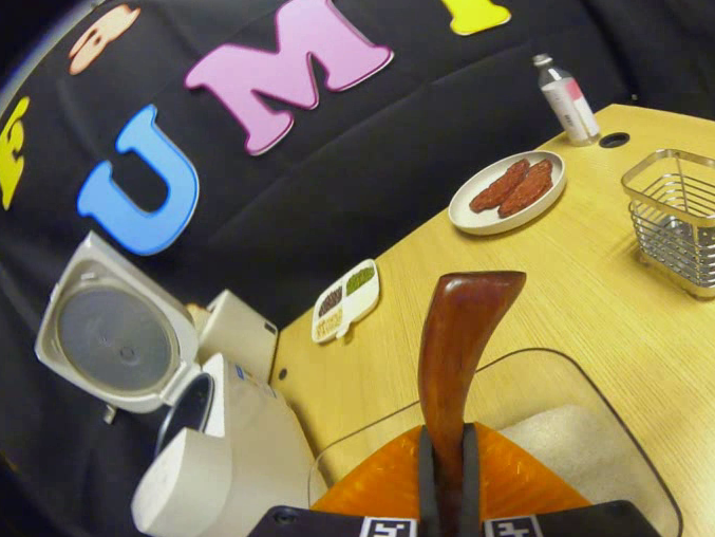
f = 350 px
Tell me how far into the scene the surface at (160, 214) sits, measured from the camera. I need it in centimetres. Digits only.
69.0
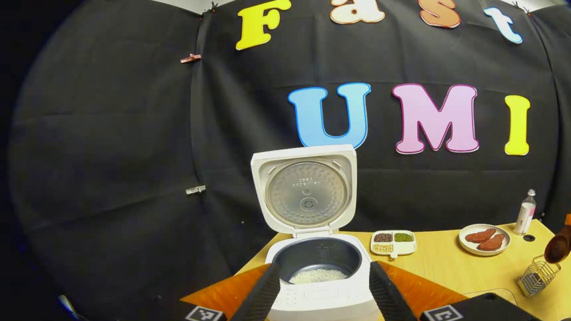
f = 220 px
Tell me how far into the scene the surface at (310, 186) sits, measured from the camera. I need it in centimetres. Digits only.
48.6
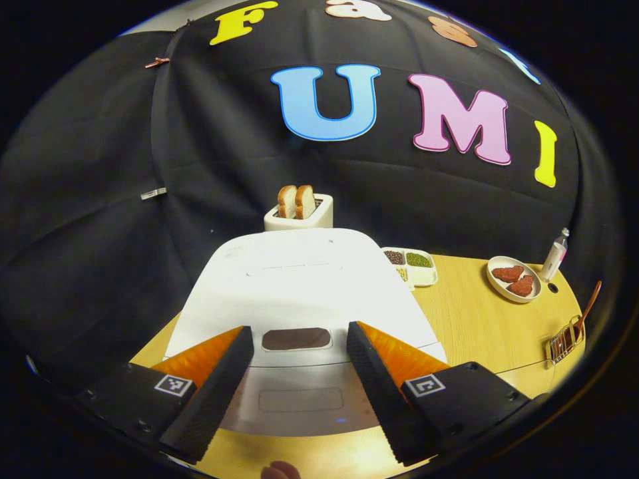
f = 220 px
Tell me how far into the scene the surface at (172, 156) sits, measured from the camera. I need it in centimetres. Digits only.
60.4
